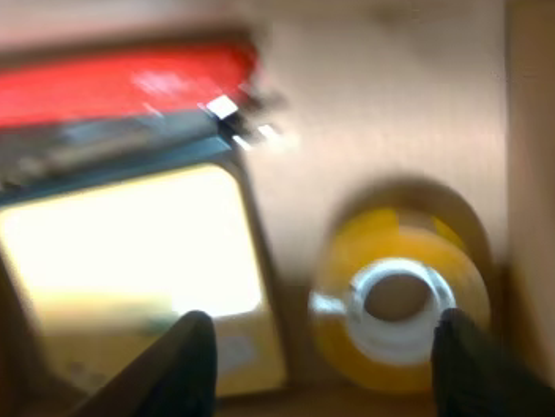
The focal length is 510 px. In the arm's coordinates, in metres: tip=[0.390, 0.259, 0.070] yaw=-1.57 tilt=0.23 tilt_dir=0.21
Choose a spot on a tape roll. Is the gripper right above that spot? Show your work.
Tape roll: at (391, 244)
Where the gripper would land: (330, 221)
Offset right in the picture ≈ 0.019 m
Offset up in the picture ≈ -0.002 m
Picture right, in the arm's axes = (cos(yaw), sin(yaw)) = (cos(-1.57), sin(-1.57)) = (0.001, -1.000)
Picture up, in the arm's axes = (-sin(yaw), cos(yaw)) = (1.000, 0.001)
Move = offset right × picture right + offset up × picture up = 0.019 × (0.001, -1.000) + (-0.002) × (1.000, 0.001) = (-0.002, -0.019) m
Goal = tip + move = (0.390, 0.259) + (-0.002, -0.019) = (0.388, 0.240) m
Distance to move = √((-0.002)² + (-0.019)²) = 0.019 m
Lined up (within 0.02 m)? 0.019 < 0.02, so yes
